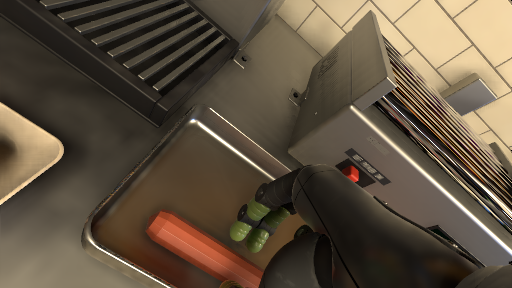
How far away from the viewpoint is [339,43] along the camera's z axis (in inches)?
17.41

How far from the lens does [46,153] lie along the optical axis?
149 millimetres

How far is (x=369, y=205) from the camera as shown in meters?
0.094

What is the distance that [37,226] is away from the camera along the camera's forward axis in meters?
0.143

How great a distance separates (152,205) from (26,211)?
72 millimetres

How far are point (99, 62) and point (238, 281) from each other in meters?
0.203

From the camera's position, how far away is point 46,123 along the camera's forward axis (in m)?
0.174

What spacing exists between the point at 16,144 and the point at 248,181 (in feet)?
0.592

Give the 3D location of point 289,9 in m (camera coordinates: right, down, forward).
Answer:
(0.079, -0.315, 0.554)

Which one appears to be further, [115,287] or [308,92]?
[308,92]

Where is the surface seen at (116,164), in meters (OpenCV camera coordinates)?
(-0.111, 0.016, 0.187)

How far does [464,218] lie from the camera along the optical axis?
0.949 ft

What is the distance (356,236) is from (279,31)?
0.528 metres

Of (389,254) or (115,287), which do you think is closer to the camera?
(389,254)

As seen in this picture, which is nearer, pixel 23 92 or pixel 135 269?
pixel 135 269

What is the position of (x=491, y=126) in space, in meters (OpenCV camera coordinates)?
(0.583, -0.043, 0.585)

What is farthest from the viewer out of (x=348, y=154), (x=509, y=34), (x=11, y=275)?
(x=509, y=34)

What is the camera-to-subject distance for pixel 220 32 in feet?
1.062

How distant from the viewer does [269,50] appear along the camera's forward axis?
1.470 feet

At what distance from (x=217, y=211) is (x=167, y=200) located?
4.5 centimetres

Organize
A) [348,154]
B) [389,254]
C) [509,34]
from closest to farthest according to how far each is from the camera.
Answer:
[389,254] < [348,154] < [509,34]

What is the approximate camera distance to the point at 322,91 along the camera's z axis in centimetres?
34.1

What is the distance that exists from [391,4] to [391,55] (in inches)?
9.06
